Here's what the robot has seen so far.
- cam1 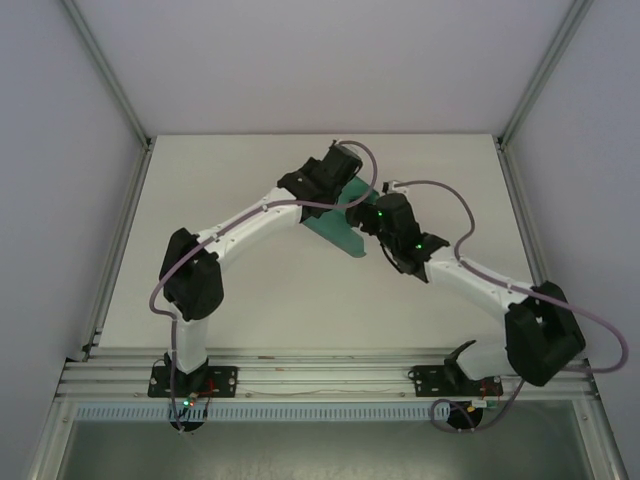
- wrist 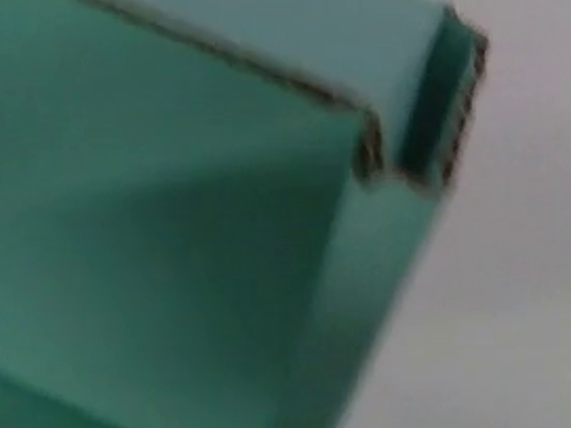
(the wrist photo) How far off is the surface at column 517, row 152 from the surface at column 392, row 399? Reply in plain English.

Going straight from the surface at column 392, row 399 to the surface at column 517, row 152 covers 0.092 metres.

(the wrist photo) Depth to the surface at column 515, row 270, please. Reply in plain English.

Relative to the camera, the surface at column 515, row 270 sits at a depth of 0.264 metres.

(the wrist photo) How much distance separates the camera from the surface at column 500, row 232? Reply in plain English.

Seen from the camera, the surface at column 500, row 232 lies at a depth of 0.271 metres.

